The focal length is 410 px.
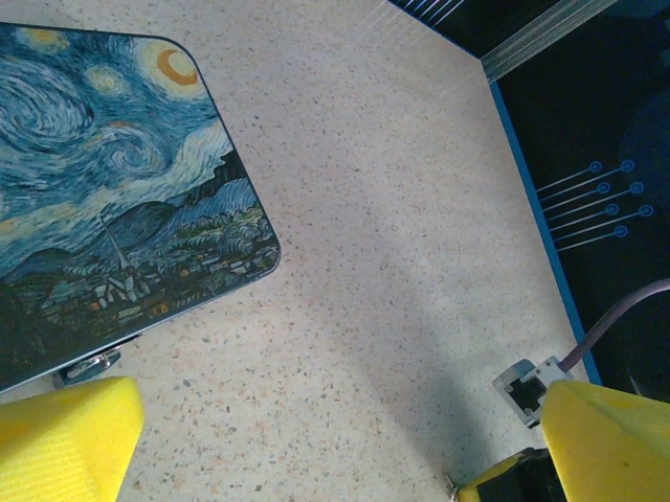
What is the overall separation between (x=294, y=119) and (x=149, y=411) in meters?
0.253

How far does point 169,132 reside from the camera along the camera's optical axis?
0.606ft

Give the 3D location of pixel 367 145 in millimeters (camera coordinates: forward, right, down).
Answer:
(414, 34, -106)

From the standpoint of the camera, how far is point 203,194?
18.6 cm

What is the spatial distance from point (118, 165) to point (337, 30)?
0.364m

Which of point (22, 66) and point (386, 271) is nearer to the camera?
point (22, 66)

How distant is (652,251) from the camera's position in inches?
23.33

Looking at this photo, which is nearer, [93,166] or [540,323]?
[93,166]

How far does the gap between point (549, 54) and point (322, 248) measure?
63.9 centimetres

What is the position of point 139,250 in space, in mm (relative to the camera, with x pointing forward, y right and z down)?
(160, -77, 0)

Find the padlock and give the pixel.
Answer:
(90, 366)

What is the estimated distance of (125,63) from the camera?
0.181 m

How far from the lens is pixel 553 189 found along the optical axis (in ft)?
2.294

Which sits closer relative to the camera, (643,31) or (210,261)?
(210,261)

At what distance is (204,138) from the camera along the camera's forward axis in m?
0.196

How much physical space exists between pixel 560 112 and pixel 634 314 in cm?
35.0

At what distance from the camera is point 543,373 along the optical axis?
29.1cm

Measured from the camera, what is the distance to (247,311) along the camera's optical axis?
0.266 m
